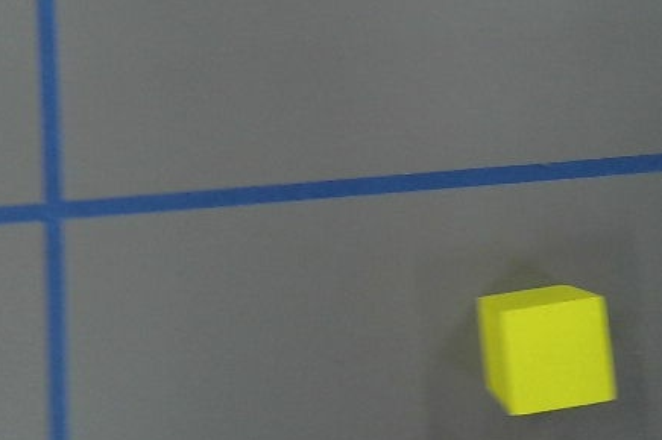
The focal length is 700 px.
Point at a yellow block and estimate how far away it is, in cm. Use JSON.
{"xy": [547, 349], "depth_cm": 34.8}
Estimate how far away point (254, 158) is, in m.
0.397
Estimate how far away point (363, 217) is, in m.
0.396
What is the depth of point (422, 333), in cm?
39.4
